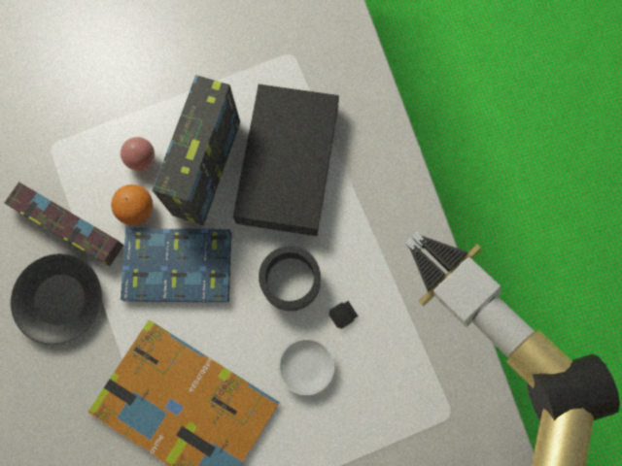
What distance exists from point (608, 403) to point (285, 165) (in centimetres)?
60.8

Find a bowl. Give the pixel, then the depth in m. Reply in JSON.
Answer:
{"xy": [306, 366], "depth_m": 1.123}

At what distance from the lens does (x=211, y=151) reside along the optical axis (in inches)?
42.73

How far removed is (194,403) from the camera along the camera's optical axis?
1105 mm

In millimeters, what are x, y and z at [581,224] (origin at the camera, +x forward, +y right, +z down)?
(1892, 716, -22)

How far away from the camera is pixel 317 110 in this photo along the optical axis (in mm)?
1170

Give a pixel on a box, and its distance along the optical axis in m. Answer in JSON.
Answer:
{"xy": [64, 223], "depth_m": 1.145}

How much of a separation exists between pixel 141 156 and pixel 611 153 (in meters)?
1.342

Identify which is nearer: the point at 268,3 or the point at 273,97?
the point at 273,97

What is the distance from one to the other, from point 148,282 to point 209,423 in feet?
0.796

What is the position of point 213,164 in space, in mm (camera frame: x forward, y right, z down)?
(1121, -153, -107)

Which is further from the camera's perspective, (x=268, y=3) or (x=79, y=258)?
(x=268, y=3)

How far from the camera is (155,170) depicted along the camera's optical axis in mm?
1204

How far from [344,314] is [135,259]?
34.6 cm

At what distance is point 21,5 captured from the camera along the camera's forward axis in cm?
127.8

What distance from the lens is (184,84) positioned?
1.240 metres

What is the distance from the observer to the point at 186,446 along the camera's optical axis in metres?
1.090

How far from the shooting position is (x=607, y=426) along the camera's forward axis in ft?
5.824
